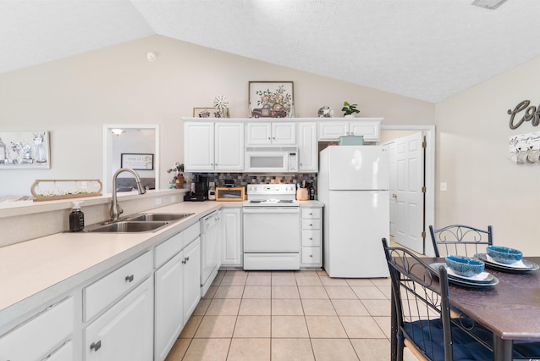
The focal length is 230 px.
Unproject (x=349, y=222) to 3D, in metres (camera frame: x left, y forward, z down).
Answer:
(-0.99, 2.84, 0.52)

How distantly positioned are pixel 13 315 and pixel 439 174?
432 centimetres

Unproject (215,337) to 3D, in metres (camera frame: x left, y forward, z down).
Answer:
(0.43, 1.80, 1.24)

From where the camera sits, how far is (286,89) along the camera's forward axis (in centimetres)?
368

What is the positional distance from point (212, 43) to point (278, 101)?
4.45 ft

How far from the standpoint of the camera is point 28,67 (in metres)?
3.68

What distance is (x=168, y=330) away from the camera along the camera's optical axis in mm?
1491

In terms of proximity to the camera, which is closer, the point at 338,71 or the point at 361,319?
the point at 361,319

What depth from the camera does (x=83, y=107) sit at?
372cm

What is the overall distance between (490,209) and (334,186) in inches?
68.6

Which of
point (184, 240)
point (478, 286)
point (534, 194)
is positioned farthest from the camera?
point (534, 194)

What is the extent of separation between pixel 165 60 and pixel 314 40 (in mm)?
2427

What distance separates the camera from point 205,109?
3.69m

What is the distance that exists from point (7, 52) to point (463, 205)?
6806 millimetres

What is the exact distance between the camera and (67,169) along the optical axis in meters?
3.70

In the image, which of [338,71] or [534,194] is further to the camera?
[338,71]

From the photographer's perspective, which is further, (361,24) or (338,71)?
(338,71)

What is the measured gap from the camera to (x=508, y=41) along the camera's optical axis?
2.14 metres

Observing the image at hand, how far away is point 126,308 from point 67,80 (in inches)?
170

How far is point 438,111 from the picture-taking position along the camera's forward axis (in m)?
3.52

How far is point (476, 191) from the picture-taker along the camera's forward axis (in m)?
2.79

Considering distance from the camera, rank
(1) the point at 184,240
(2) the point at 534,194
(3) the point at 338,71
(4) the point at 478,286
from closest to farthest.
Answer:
(4) the point at 478,286
(1) the point at 184,240
(2) the point at 534,194
(3) the point at 338,71

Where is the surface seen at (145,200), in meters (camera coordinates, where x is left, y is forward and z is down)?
(1.29, 2.36, 0.20)
